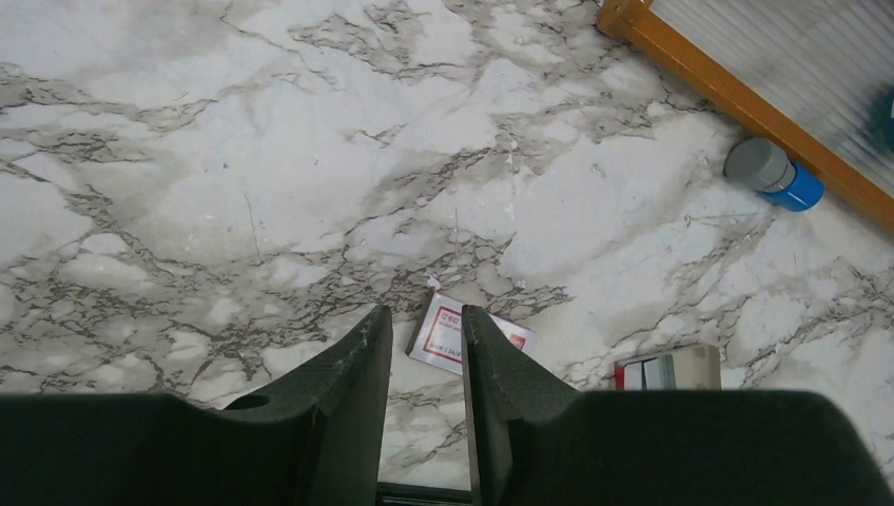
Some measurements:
Please report the left/right offset of the blue cap located at (799,197) from the gripper. -> Just about 0.248 m to the right.
How far must the jaws travel forward to reach the level of the blue cap located at (799,197)? -> 0.149 m forward.
